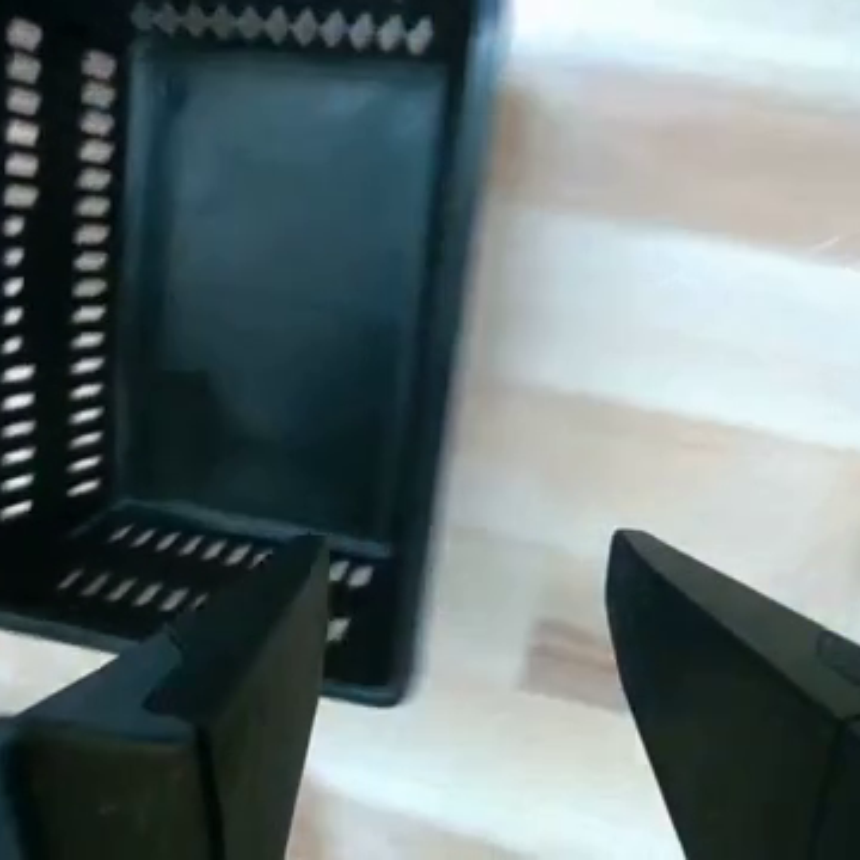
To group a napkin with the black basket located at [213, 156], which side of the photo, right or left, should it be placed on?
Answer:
Left.
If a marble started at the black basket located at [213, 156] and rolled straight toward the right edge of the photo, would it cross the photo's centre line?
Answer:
Yes.
